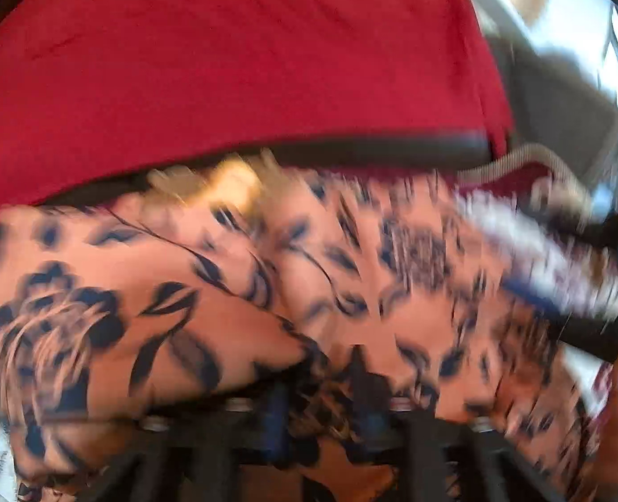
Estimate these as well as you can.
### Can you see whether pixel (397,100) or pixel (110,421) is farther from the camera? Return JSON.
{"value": "pixel (397,100)"}

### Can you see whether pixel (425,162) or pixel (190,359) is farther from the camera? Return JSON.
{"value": "pixel (425,162)"}

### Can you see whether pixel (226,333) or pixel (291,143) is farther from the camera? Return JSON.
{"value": "pixel (291,143)"}

